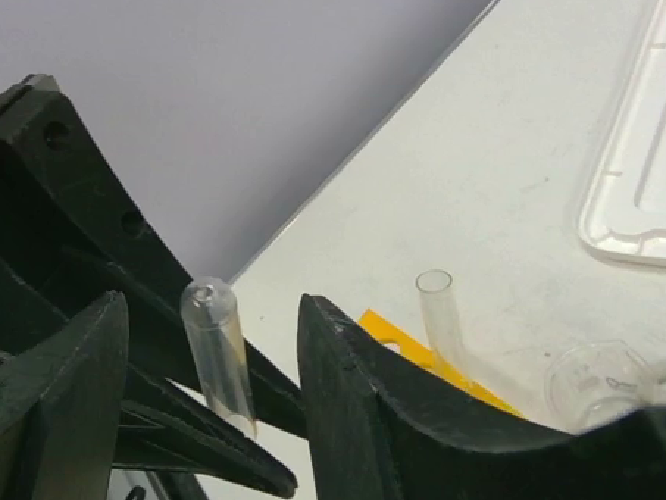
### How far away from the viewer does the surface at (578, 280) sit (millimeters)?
Roughly 510 millimeters from the viewpoint.

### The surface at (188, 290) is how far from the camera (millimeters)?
Roughly 176 millimeters from the viewpoint.

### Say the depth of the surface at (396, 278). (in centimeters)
I'd estimate 58.5 centimeters.

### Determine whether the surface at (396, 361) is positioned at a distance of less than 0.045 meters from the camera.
No.

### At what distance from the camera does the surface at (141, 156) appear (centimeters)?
Somewhere near 59.8 centimeters.

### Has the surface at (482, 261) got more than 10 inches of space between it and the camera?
Yes.

